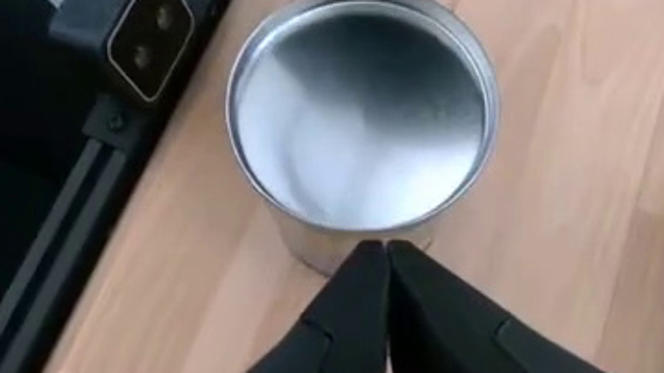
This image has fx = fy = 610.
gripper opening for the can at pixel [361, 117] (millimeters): 69
